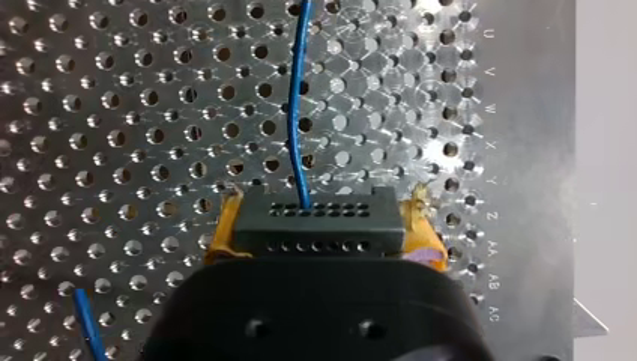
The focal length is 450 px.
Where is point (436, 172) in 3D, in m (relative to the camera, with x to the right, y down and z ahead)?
(0.069, -0.008, 0.261)

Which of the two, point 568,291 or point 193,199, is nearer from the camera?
point 193,199

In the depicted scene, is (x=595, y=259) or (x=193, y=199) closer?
(x=193, y=199)

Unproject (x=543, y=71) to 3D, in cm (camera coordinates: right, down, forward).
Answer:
(12.9, -6.5, 25.8)

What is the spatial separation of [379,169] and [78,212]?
0.170 meters

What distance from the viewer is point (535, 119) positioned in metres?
0.261

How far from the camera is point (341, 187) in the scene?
0.259m

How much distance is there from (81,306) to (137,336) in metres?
0.035

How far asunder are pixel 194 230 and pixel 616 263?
26.5 cm

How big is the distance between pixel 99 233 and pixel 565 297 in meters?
0.276

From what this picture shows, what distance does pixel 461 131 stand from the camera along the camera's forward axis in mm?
259

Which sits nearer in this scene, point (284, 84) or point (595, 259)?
point (284, 84)

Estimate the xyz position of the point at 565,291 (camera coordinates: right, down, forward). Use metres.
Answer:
(0.151, 0.064, 0.274)

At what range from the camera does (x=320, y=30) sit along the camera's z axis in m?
0.247

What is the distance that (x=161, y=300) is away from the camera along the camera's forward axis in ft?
0.853

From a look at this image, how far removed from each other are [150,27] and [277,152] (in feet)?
0.307

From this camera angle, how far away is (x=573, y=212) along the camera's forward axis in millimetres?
268

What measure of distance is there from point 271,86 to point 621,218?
23.3 cm

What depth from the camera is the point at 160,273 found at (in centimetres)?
25.7

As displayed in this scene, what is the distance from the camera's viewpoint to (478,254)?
10.53 inches

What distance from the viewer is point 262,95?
251 millimetres
